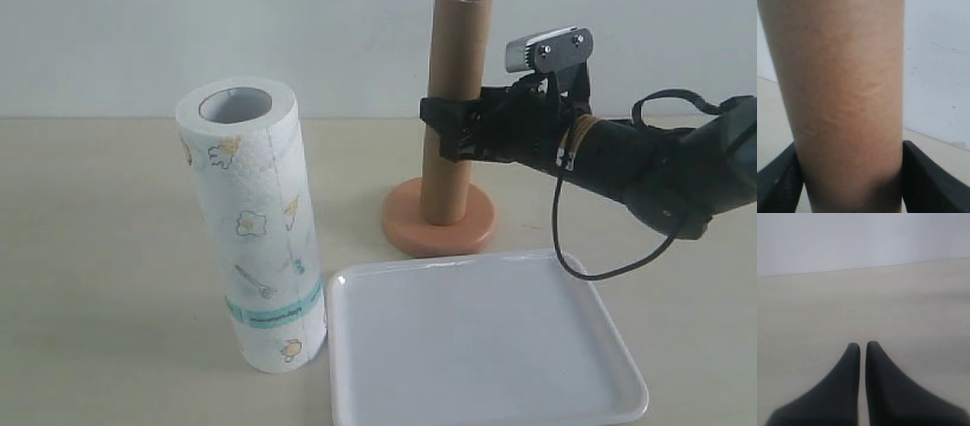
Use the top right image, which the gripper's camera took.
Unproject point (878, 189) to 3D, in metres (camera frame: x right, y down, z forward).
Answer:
(0.006, 0.033, 0.089)

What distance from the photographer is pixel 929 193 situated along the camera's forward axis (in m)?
0.077

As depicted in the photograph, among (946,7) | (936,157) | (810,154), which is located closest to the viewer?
(810,154)

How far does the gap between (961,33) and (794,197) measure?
0.864ft

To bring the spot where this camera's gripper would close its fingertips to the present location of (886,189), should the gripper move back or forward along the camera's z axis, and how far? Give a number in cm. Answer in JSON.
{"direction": "back", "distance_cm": 2.9}

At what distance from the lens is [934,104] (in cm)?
33.6

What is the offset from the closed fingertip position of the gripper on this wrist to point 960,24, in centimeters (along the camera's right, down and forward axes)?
(12.2, -12.5, 14.5)

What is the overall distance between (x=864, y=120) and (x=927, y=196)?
0.035 meters

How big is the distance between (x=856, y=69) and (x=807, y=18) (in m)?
0.019

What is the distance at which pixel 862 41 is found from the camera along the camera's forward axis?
0.060m

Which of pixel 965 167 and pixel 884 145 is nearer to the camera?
pixel 884 145

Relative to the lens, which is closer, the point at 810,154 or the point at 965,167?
the point at 810,154

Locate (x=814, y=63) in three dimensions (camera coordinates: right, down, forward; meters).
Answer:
(-0.014, -0.012, 0.061)

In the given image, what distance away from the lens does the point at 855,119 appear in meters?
0.071

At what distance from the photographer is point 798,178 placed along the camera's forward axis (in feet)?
0.320

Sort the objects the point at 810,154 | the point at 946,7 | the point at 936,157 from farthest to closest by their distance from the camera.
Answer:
the point at 936,157 > the point at 946,7 > the point at 810,154

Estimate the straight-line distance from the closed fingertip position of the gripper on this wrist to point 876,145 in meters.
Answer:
0.046

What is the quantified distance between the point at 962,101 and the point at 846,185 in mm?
264

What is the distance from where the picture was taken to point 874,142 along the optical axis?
0.255 ft

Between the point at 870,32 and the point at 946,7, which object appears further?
the point at 946,7

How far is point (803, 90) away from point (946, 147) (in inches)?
12.65

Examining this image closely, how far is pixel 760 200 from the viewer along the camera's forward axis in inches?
2.50

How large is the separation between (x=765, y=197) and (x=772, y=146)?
0.353m

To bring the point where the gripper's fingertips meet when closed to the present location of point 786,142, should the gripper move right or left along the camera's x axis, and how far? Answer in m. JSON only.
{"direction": "left", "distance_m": 0.134}

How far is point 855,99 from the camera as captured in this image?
0.222 feet

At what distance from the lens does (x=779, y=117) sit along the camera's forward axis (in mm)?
478

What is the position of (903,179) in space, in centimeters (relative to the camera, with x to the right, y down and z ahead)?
(1.9, 3.5, 10.7)
